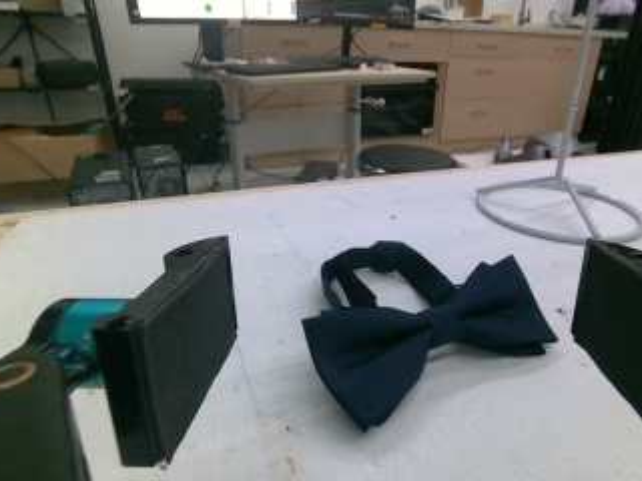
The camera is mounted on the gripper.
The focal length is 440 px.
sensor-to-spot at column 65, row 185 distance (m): 2.29
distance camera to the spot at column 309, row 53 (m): 2.46
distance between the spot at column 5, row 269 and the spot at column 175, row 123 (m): 2.53
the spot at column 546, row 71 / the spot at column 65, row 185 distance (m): 3.09
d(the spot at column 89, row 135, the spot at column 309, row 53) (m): 1.22
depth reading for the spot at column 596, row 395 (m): 0.18
